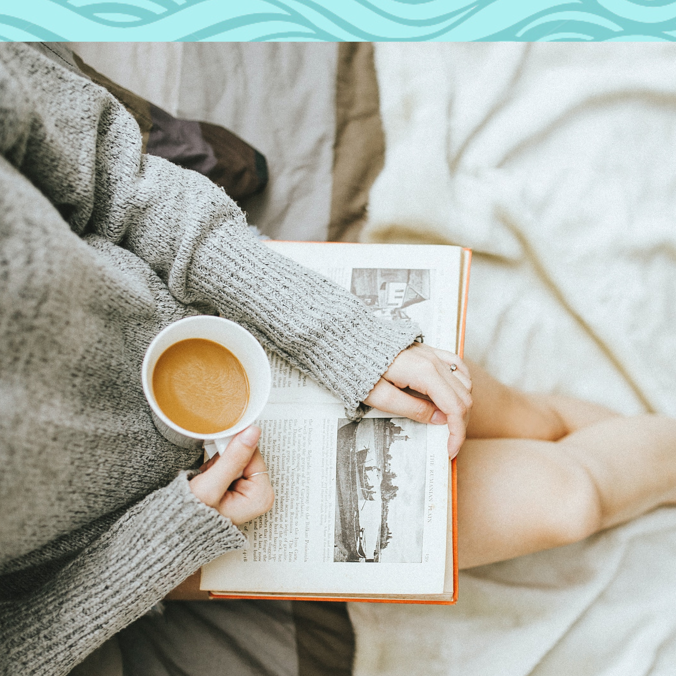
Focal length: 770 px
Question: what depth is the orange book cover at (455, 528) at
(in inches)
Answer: 26.8 inches

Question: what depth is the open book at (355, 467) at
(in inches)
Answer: 27.0 inches

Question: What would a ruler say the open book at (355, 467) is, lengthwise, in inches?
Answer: 12.7 inches

